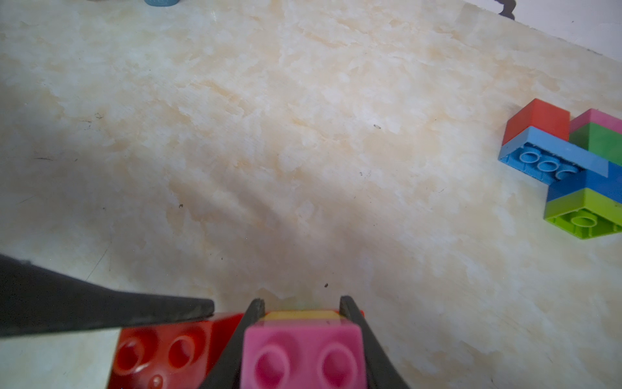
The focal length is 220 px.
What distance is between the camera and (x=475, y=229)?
0.193 meters

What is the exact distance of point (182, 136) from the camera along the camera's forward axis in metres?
0.224

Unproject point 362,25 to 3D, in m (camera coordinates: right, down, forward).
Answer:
(0.085, -0.213, 0.307)

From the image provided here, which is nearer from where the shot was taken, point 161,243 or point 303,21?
point 161,243

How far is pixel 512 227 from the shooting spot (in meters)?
0.194

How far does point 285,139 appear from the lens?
0.226 meters

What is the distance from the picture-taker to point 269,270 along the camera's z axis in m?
0.174

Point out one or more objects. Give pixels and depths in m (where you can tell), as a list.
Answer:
- red brick [161, 350]
- pink lego brick [303, 353]: 0.055 m

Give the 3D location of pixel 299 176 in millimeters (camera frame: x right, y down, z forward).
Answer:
(-3, -10, 209)

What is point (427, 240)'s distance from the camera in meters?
0.188

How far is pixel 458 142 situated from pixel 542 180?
0.264 feet

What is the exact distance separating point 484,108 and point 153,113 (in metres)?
0.372

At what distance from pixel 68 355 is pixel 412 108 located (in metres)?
0.358

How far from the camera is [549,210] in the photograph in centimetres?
19.6

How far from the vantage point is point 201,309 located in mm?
79

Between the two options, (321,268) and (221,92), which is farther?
(221,92)

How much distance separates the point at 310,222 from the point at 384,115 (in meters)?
0.143

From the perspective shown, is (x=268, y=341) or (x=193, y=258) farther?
(x=193, y=258)
